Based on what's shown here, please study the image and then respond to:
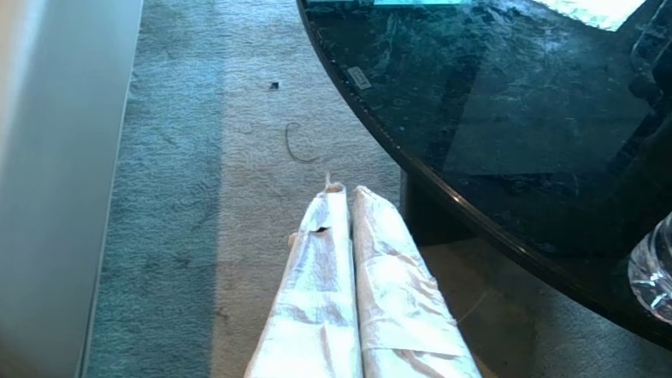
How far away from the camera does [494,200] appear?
0.398m

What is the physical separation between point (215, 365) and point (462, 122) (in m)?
0.507

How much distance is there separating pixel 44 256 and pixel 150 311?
1.128 ft

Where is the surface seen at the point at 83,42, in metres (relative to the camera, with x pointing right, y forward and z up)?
(-0.284, 0.616, 0.163)

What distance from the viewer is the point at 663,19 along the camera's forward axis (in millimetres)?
523

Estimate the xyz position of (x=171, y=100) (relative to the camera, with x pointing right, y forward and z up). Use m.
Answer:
(-0.313, 1.044, 0.165)

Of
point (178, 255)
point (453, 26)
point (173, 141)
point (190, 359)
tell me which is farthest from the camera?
point (173, 141)

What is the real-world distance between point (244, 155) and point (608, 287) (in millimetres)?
708

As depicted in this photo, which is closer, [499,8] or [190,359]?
[499,8]

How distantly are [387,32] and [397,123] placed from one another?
0.351 ft

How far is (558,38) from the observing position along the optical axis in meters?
0.504

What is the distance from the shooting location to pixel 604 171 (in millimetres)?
419

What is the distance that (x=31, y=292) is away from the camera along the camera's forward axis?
44.1 cm

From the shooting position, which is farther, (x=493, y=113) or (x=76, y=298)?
(x=76, y=298)

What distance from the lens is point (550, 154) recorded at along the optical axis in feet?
1.398

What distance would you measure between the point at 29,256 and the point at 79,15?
29.4cm

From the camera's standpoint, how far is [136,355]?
751mm

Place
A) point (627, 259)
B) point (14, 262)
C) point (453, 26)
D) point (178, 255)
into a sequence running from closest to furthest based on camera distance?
point (627, 259)
point (14, 262)
point (453, 26)
point (178, 255)

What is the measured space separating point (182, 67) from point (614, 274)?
0.924 metres

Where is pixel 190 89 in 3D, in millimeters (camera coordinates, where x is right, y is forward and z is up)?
(-282, 1064, 188)

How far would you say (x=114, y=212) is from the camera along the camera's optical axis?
887 millimetres

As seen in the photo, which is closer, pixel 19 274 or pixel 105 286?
pixel 19 274

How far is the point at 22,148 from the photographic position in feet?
1.481
